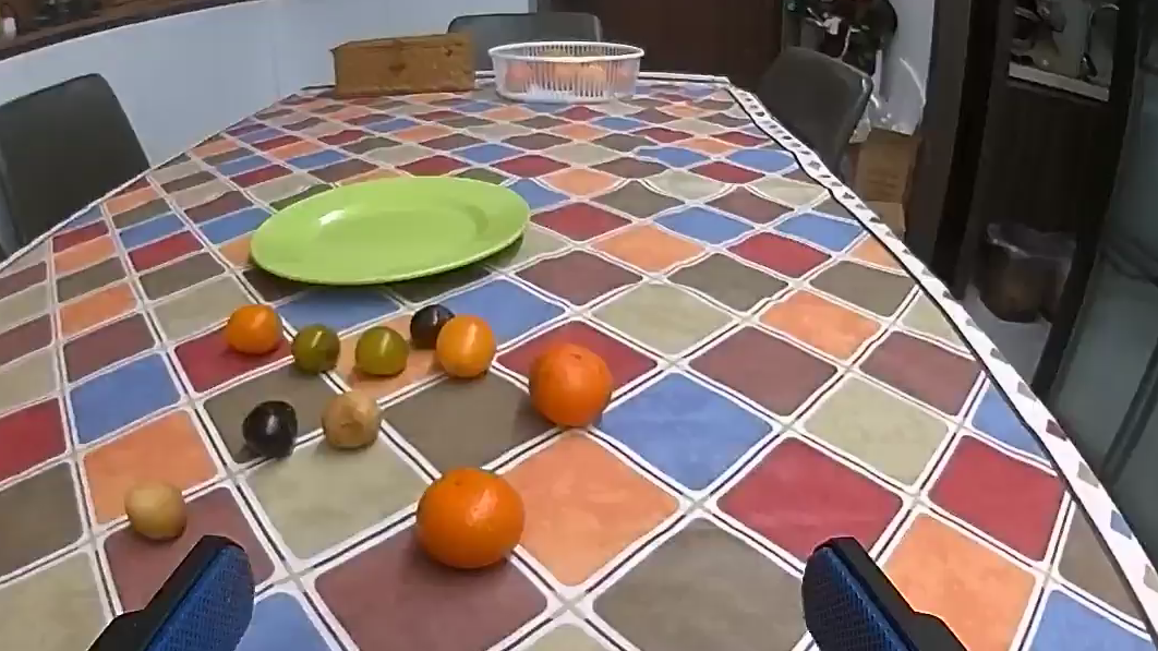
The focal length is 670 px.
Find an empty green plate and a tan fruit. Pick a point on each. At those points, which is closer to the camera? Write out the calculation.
Empty green plate: at (390, 230), depth ≈ 53.6 cm
Tan fruit: at (156, 511), depth ≈ 24.2 cm
Compare the depths: 24.2 < 53.6
Closer to the camera: tan fruit
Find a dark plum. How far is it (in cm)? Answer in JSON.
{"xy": [270, 426], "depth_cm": 29.3}
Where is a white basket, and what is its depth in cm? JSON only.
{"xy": [565, 70], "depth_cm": 97.1}
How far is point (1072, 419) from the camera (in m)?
1.201
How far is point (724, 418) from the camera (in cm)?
32.1
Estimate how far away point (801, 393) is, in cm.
33.7
